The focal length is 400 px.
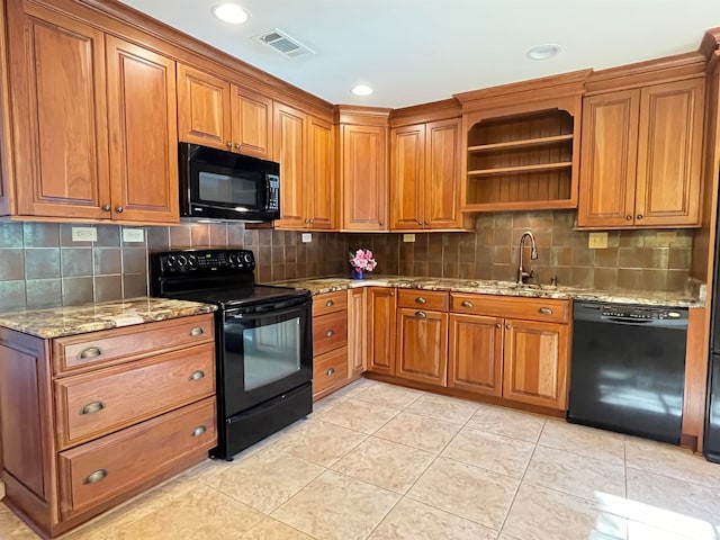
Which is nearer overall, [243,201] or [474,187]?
[243,201]

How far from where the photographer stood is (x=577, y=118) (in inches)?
110

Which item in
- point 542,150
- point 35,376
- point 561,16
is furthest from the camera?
point 542,150

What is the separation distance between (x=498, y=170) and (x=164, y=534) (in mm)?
3011

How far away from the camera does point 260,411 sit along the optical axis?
236 cm

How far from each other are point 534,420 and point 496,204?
162 centimetres

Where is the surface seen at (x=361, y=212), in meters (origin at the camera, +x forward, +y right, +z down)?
(3.52, 0.01, -0.51)

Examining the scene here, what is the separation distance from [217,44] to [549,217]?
8.71ft

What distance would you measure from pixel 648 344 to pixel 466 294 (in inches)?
45.0

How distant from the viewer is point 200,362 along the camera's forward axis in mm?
2090

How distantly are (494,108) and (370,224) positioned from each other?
52.9 inches

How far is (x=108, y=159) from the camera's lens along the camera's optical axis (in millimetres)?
1966

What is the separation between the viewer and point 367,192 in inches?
139

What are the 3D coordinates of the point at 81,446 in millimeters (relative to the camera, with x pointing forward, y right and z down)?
(1635, -1139, 720)

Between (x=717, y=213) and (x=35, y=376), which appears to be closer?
(x=35, y=376)

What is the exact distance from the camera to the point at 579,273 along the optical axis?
309 centimetres

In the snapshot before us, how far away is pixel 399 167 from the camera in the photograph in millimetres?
3551

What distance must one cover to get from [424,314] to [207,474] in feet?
6.07

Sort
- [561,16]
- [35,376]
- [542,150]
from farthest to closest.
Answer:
[542,150] → [561,16] → [35,376]

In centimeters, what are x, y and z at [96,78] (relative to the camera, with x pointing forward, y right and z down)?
(190, -125, -91)

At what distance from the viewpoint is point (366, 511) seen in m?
1.83

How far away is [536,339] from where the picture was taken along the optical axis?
2.77m
